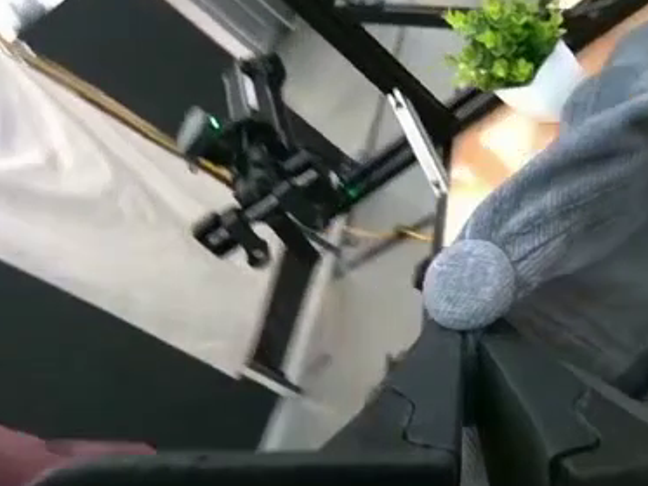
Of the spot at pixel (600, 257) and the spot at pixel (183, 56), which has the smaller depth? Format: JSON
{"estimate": "spot at pixel (600, 257)"}
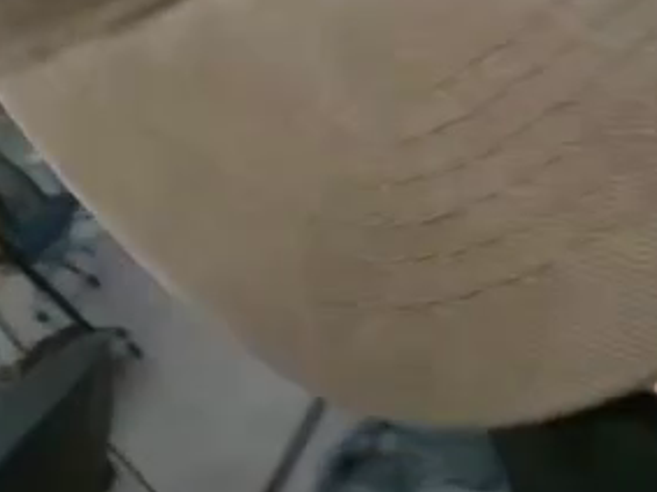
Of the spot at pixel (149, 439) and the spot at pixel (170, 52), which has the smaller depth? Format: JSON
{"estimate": "spot at pixel (170, 52)"}
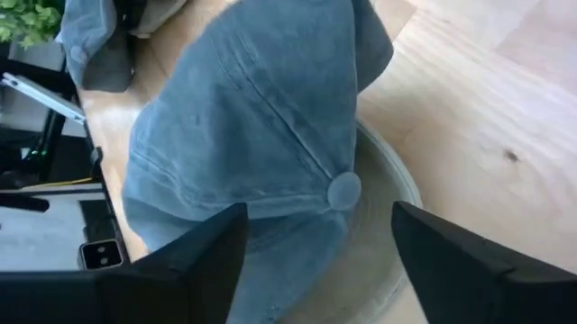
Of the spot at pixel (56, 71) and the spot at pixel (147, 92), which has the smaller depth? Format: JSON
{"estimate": "spot at pixel (147, 92)"}
